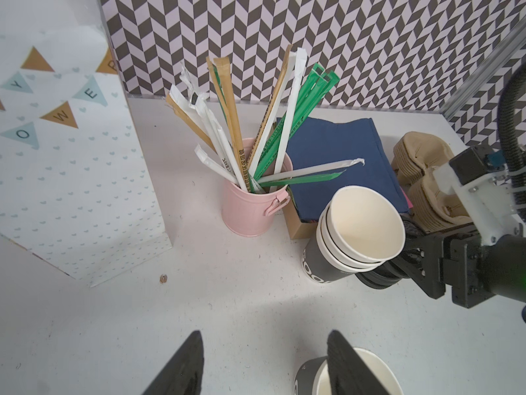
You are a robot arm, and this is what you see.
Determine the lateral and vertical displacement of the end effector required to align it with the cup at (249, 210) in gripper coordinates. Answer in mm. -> 9 mm left, 47 mm down.
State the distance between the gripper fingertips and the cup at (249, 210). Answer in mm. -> 214 mm.
